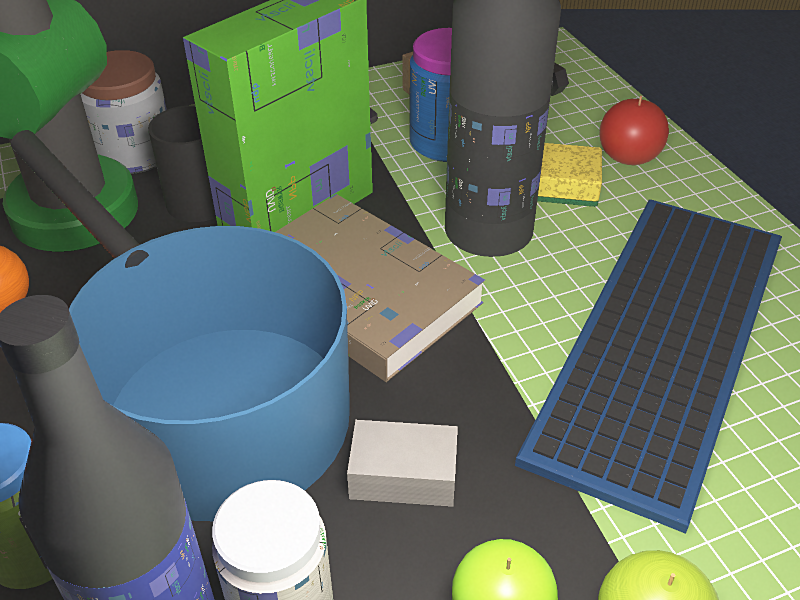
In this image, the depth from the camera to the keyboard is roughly 73.5 centimetres.
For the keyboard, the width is 12.8 centimetres.
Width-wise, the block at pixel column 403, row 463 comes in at 7.6 centimetres.
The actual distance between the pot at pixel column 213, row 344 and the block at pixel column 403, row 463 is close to 22.0 centimetres.
